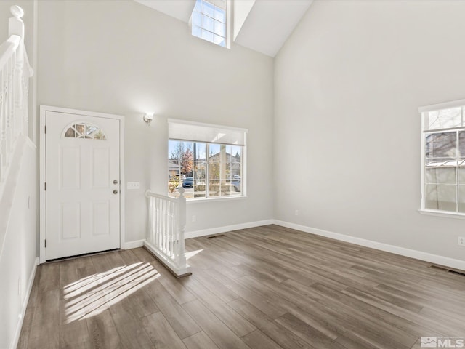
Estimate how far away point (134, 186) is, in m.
4.121
